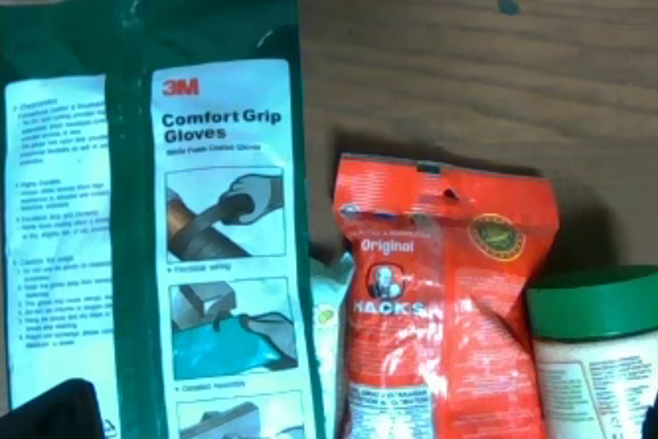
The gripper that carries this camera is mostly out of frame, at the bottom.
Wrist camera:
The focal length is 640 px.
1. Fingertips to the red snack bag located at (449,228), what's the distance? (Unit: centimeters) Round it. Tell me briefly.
About 21 centimetres.
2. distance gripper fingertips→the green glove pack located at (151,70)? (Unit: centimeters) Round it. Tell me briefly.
23 centimetres away.
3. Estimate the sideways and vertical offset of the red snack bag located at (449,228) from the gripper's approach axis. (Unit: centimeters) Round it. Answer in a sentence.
Shift 4 centimetres right and 8 centimetres down.
